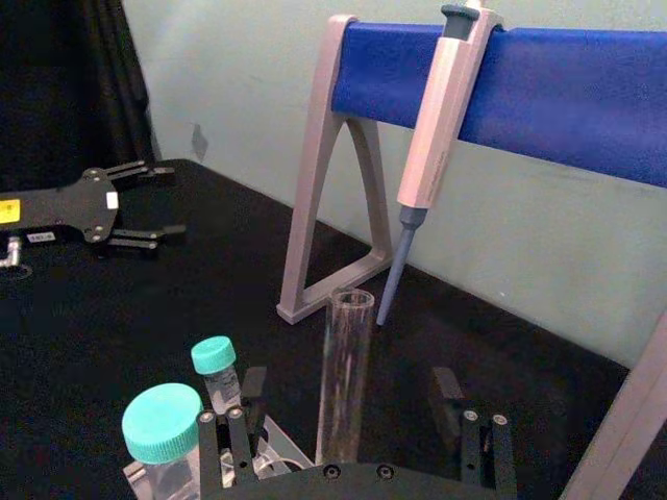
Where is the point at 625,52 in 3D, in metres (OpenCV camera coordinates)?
(0.145, -0.097, 0.200)

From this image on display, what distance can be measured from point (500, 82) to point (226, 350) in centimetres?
22.0

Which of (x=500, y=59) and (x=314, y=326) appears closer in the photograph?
(x=500, y=59)

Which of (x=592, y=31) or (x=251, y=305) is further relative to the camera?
(x=251, y=305)

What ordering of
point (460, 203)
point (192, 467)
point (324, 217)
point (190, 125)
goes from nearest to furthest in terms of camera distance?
1. point (192, 467)
2. point (460, 203)
3. point (324, 217)
4. point (190, 125)

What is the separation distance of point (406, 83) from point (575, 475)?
0.27m

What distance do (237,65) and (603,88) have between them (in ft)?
1.77

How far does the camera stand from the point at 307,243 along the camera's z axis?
1.247 feet

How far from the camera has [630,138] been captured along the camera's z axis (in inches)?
7.96

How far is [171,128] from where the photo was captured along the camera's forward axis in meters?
0.86

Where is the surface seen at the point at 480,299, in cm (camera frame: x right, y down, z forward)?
(16.4, 5.4, 44.7)

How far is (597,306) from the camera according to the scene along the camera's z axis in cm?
36.7

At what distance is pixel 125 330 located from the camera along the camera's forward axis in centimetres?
41.1

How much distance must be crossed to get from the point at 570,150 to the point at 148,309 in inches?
16.16

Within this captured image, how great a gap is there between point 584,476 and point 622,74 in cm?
22.4

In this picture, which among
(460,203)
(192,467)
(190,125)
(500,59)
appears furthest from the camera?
(190,125)

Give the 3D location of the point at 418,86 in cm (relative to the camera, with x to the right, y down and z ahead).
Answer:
(6.0, -11.3, 28.2)

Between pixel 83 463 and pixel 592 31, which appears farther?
pixel 83 463

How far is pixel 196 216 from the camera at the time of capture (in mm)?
630

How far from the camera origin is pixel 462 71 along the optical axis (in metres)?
0.23

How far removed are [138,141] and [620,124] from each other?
939 millimetres

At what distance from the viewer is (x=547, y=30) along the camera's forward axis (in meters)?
0.23

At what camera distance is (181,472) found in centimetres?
18.9
